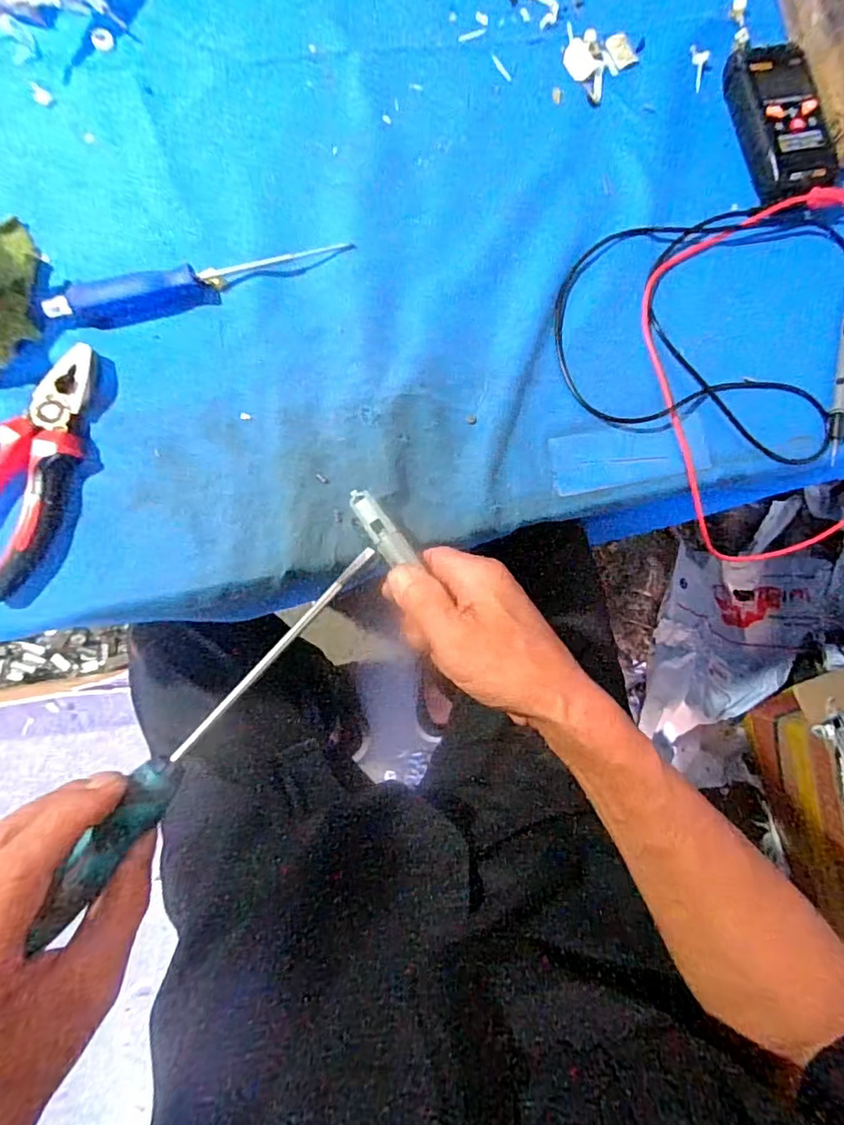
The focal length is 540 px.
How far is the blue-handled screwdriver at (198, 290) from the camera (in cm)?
35.8
